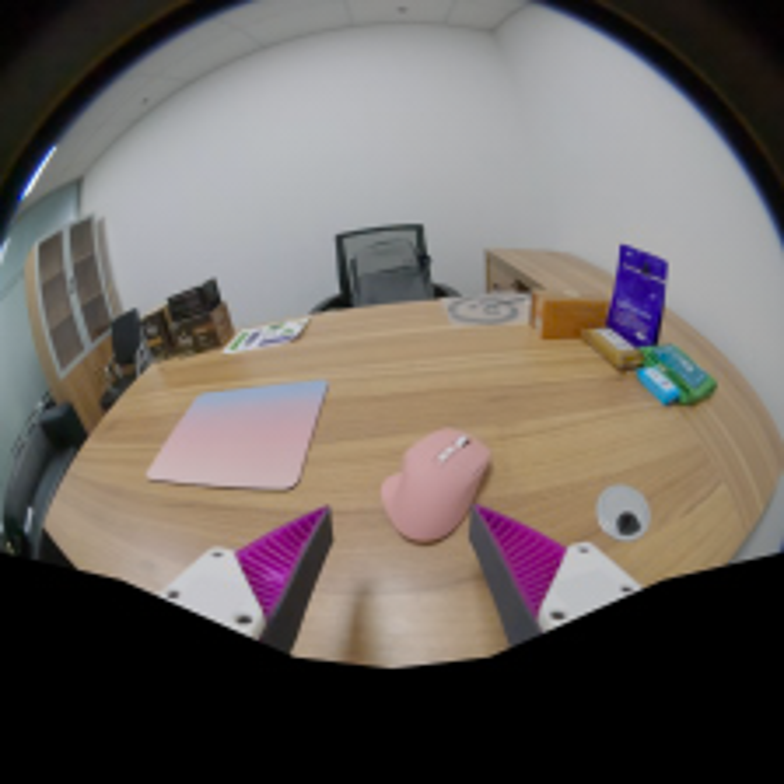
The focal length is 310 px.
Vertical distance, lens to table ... 0.239 m
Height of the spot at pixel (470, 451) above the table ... 0.029 m
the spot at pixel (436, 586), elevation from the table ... 0.000 m
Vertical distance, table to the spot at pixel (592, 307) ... 0.060 m
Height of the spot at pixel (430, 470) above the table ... 0.038 m
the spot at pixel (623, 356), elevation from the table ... 0.027 m
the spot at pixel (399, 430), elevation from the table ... 0.000 m
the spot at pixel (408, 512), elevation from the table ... 0.020 m
